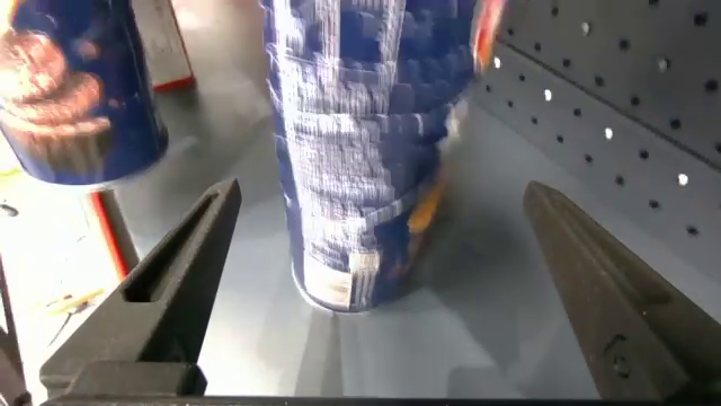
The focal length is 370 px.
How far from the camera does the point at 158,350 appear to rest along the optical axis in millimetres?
71

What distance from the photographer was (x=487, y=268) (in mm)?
225

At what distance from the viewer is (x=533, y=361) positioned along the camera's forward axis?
0.193 m

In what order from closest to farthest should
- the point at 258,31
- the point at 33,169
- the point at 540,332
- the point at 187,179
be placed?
the point at 33,169, the point at 540,332, the point at 187,179, the point at 258,31

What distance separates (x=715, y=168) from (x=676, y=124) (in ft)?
0.103

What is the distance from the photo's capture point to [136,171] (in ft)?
0.574

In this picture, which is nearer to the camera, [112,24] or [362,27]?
[362,27]

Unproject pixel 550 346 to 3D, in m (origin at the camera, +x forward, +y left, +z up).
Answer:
(0.198, -0.103, -0.078)

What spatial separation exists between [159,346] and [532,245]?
22.3cm

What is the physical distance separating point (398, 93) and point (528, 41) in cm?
21.3

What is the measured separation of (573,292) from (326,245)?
0.091m

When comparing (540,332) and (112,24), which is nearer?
(112,24)

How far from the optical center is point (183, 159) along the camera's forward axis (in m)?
0.269

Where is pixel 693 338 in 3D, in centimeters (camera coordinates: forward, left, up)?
(6.7, -6.1, -2.5)

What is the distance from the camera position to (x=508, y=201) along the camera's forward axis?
0.257 meters

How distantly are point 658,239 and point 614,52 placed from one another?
4.95 inches

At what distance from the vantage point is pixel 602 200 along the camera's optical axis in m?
0.263

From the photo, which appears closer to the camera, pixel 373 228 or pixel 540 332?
pixel 373 228

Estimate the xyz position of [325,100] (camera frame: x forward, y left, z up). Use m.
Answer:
(0.108, 0.010, 0.030)

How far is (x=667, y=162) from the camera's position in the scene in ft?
0.730

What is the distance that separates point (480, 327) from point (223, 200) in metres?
0.159

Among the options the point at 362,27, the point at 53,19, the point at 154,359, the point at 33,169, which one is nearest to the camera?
the point at 154,359

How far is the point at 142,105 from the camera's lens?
0.165 meters
